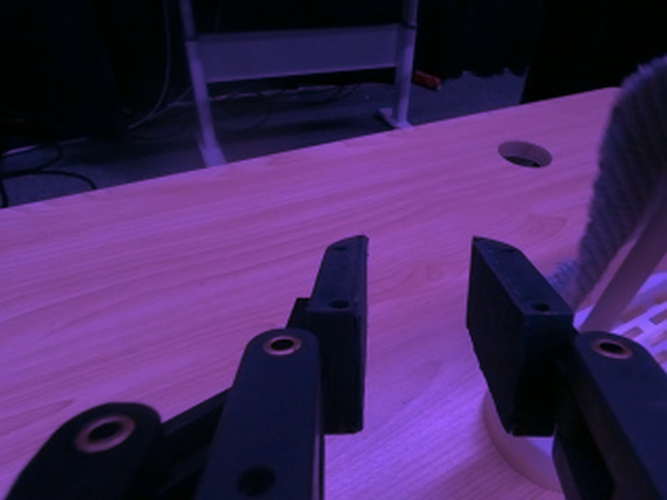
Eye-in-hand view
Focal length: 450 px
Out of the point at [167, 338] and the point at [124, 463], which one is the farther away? point at [167, 338]
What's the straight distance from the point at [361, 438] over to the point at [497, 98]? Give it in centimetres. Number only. 222.3
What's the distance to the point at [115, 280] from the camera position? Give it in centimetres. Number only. 28.1
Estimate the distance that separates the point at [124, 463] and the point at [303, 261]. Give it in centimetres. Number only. 24.2
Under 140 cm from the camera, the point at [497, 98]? No
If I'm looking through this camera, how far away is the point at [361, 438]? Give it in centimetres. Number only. 20.5
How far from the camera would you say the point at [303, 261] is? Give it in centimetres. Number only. 29.4
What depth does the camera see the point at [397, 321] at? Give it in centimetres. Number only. 25.6
